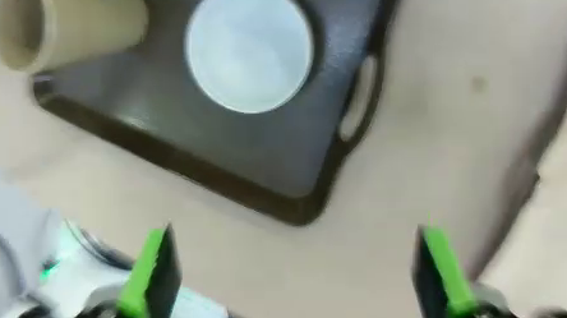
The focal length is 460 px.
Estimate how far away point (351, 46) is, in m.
0.43
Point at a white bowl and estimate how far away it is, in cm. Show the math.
Pixel: (249, 38)
Endpoints: (202, 0), (295, 93)
Span in the image = sqrt((295 - 202)^2 + (93 - 0)^2) = 132 px
True span ≈ 12.0 cm
Depth = focal length * true span / span in the image = 460 * 12.0 / 132 = 41.8 cm
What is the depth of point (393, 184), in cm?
45.0
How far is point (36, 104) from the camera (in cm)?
56.0
